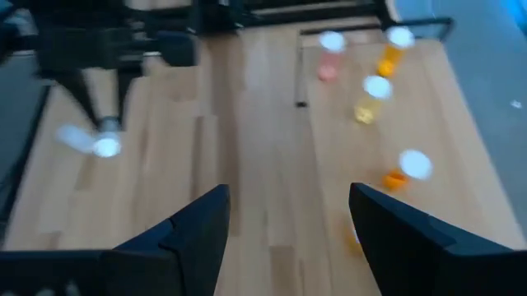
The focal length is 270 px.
**Question:** Forward distance along the gripper's pointing direction, fingertips to the yellow bottle located at (377, 85) in centimeters?
**Answer:** approx. 18.6 cm

**Question:** is the pink bottle located at (332, 39) on the gripper's right side
**Answer:** yes

**Question:** how to center the jaws on the yellow bottle located at (377, 85)? left or right, up or down, how much
(Unit: centimeters)
**Answer:** 10.2 cm to the right; 2.0 cm up

**Question:** What's the forward offset of the pink bottle located at (332, 39) from the fingertips along the tool axis in centimeters?
**Answer:** approx. 23.4 cm

**Question:** I'd like to know the vertical offset, gripper frame, from my fingers' line to the pink bottle located at (332, 39). (Unit: centimeters)
**Answer:** 6.6 cm up

